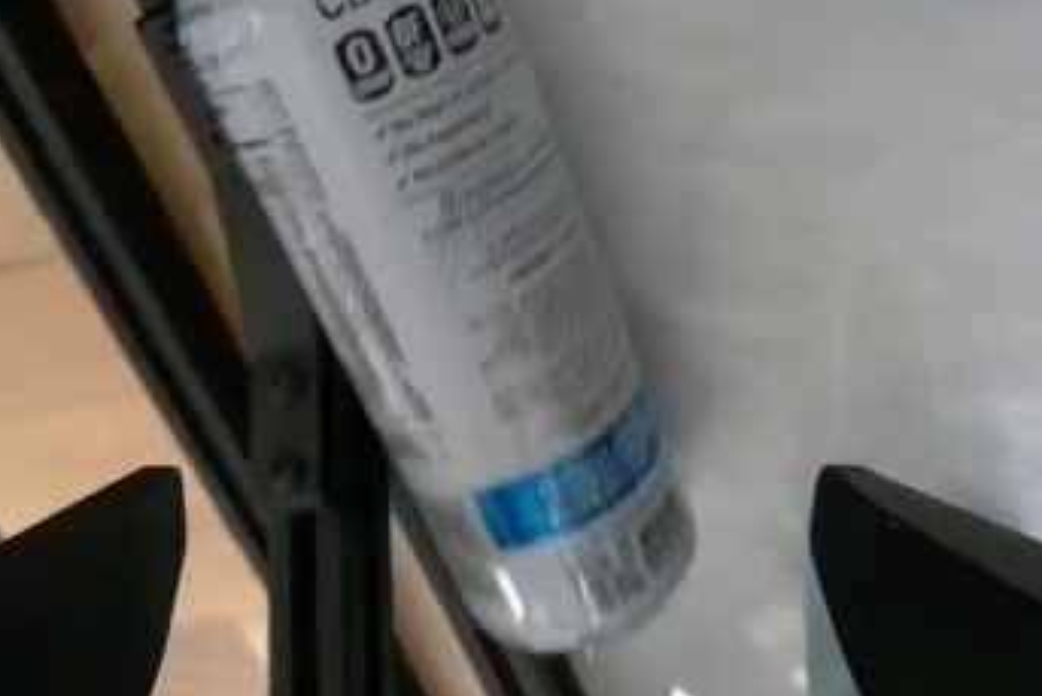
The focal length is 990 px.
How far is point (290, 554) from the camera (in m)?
0.22
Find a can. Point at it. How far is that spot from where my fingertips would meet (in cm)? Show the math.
Where the fingertips would meet: at (489, 506), depth ≈ 11.0 cm
Can: at (350, 47), depth ≈ 16.4 cm
Ahead = object depth - fingertip depth = 16.4 - 11.0 = 5.4 cm
Right of the fingertips ≈ -1.8 cm
Down from the fingertips ≈ -6.7 cm
Straight-line distance = √(ahead² + right² + down²) = √(5.4² + (-1.8)² + (-6.7)²) = 8.8 cm
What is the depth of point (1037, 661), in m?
0.07
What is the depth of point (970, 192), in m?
0.19
